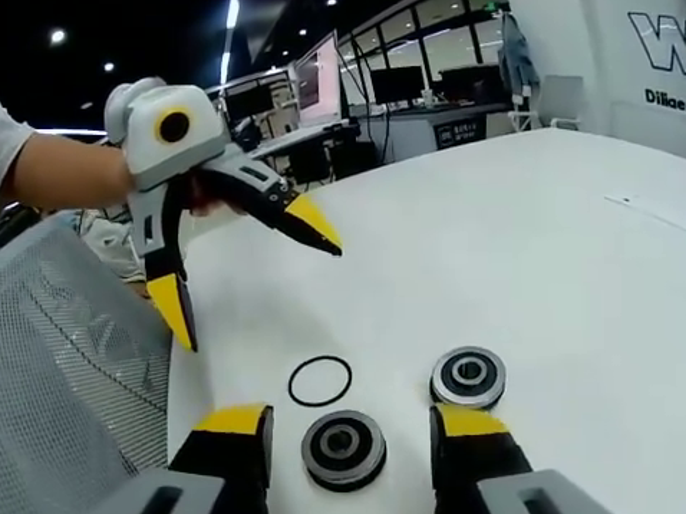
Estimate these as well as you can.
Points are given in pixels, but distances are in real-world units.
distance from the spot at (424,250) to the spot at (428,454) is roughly 21.5 centimetres
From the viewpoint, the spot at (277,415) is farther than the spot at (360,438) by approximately 4.3 centimetres.
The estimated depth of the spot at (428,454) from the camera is 12.7 centimetres.
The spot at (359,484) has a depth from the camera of 11.6 centimetres.
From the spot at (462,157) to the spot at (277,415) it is 63.5 centimetres.
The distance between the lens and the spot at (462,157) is 62.1 centimetres.
